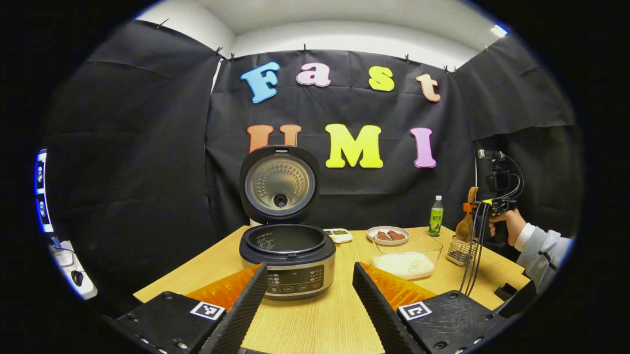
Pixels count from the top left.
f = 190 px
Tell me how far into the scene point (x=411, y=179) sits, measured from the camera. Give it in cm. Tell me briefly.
About 104.3 cm.
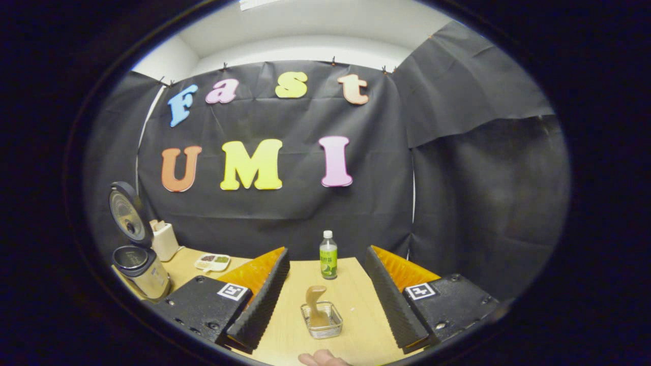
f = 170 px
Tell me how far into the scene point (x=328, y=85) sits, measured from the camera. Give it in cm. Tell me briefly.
About 88.6 cm.
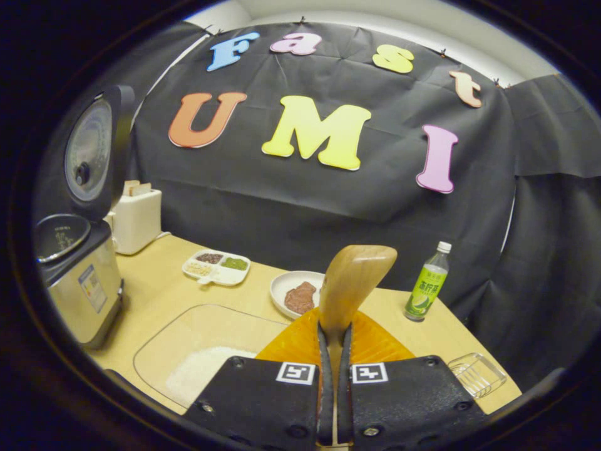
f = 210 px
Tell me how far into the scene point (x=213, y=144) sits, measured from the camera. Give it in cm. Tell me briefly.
About 65.2 cm.
